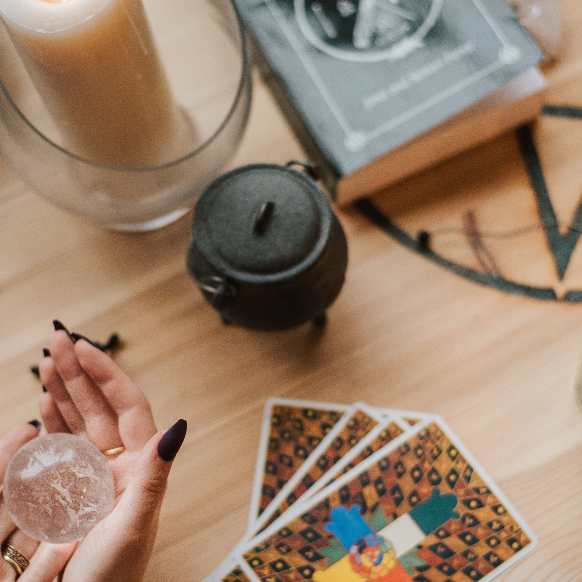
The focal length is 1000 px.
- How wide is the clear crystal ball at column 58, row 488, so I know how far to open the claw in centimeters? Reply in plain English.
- Maybe 4.9cm.
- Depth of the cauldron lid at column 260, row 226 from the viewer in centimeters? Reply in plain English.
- I'd say 43.7cm.
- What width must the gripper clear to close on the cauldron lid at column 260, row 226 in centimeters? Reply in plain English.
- I'd put it at 6.1cm.
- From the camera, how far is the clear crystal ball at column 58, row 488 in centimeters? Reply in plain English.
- The depth is 43.5cm.
